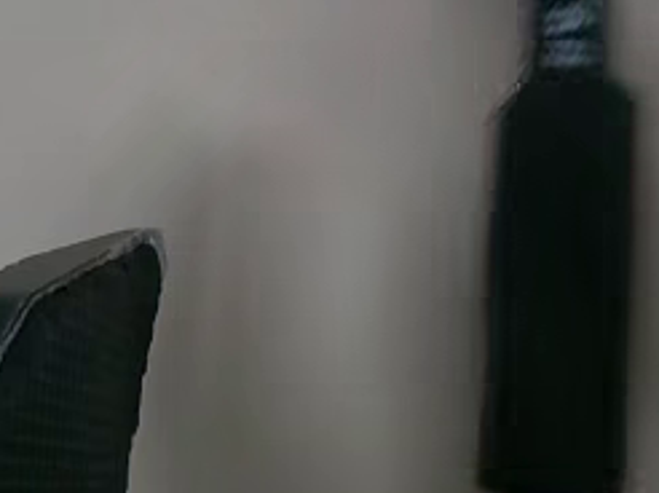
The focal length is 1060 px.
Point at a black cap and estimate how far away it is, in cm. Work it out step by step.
Location: (553, 304)
Edge pixels: (511, 100), (632, 105)
Size in pixels = √((632 - 511)² + (105 - 100)²) = 121 px
Real size ≈ 1.3 cm
Distance from the camera = focal length · real size / size in pixels = 1060 · 1.3 / 121 = 11.4 cm
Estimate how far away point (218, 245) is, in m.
0.117
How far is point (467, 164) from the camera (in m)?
0.117
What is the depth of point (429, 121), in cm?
11.9
